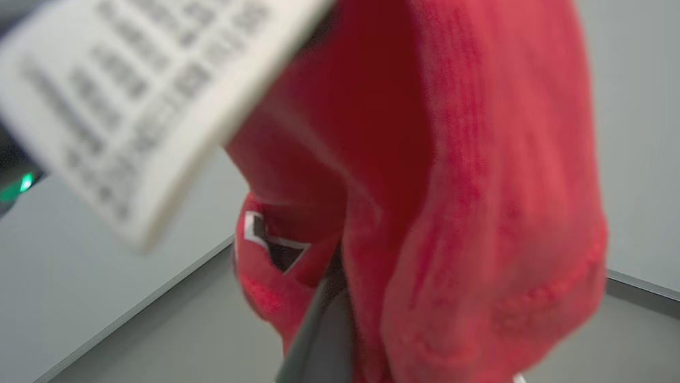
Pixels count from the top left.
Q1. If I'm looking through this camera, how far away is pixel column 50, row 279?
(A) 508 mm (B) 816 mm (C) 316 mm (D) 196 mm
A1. (A) 508 mm

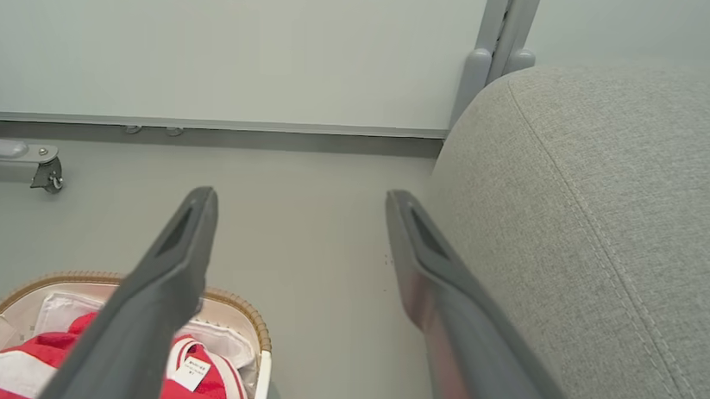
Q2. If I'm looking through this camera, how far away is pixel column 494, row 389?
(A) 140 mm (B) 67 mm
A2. (B) 67 mm

